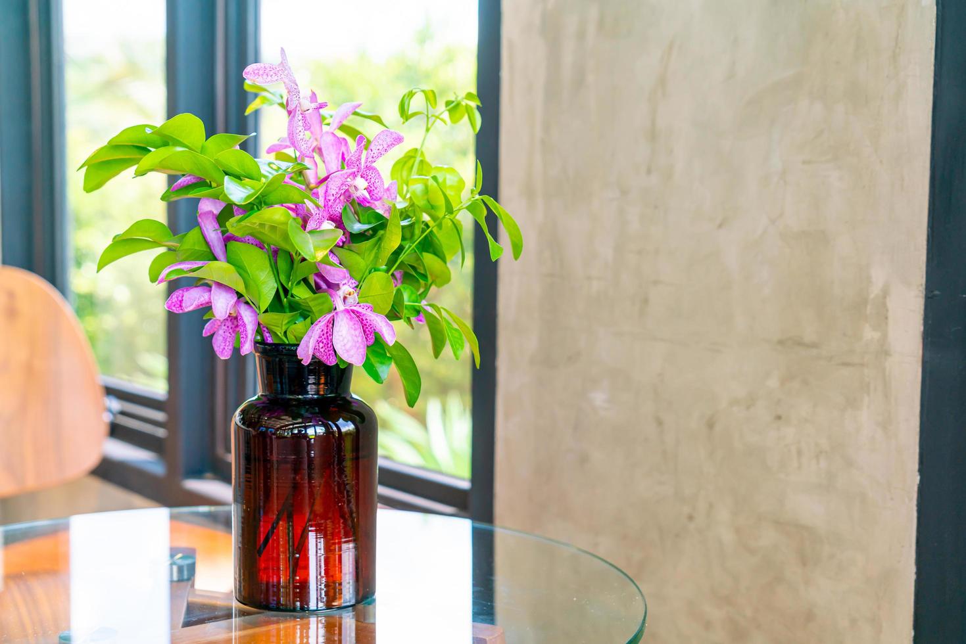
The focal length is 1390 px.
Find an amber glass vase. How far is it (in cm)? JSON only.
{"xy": [304, 487], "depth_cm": 96.8}
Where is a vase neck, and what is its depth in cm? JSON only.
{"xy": [298, 374], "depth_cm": 97.9}
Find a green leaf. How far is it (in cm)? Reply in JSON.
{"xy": [253, 273], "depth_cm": 93.1}
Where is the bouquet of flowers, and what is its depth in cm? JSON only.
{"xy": [309, 227], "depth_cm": 93.5}
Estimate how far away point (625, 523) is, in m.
1.301
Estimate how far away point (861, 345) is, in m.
1.100
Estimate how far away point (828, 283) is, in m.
1.121
